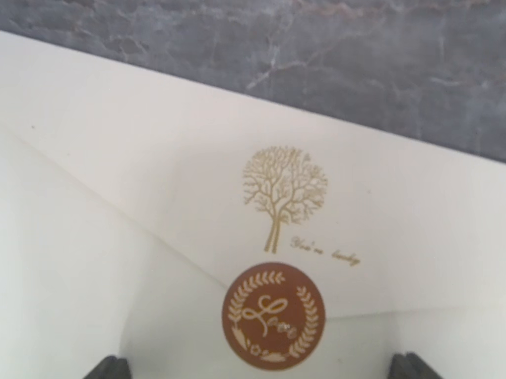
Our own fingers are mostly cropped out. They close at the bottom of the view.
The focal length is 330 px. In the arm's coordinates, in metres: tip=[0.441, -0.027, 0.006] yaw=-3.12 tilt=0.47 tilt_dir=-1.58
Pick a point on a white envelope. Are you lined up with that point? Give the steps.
White envelope: pixel (94, 214)
Going straight down, the gripper lands at: (257, 368)
Error right in the image: about -0.047 m
Error up in the image: about 0.041 m
Image right, in the arm's axes = (cos(yaw), sin(yaw)) = (cos(-3.12), sin(-3.12)) = (-1.000, -0.022)
Image up, in the arm's axes = (-sin(yaw), cos(yaw)) = (0.022, -1.000)
Move = error right * image right + error up * image up = -0.047 * (-1.000, -0.022) + 0.041 * (0.022, -1.000) = (0.048, -0.040) m
Goal = tip + move = (0.441, -0.027) + (0.048, -0.040) = (0.489, -0.067) m
Length of the move = sqrt(0.048^2 + (-0.040)^2) = 0.062 m
Lined up (within 0.02 m)? 0.062 >= 0.02, so no
